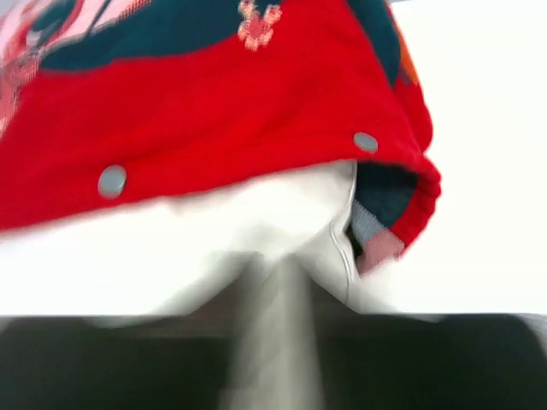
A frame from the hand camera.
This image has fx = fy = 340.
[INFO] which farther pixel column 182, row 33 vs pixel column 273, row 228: pixel column 182, row 33
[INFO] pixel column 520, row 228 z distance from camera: 9.8 inches
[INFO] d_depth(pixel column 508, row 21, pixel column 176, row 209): 4.4 inches
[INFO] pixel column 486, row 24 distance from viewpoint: 11.8 inches
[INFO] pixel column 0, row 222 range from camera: 7.6 inches
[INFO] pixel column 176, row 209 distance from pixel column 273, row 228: 2.2 inches
